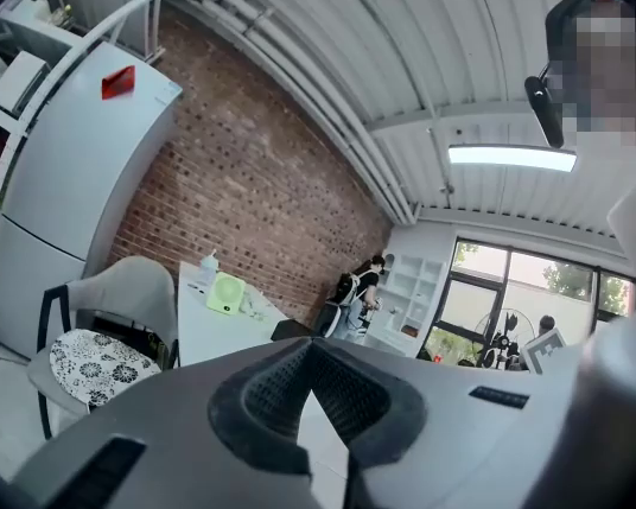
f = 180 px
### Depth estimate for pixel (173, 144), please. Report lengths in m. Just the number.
0.935

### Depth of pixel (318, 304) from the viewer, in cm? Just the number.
234.7

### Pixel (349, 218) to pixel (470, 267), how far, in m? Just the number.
2.264

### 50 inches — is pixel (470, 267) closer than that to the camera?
No.

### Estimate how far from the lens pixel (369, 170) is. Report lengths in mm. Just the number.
2225

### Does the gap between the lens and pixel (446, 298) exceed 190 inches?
No.

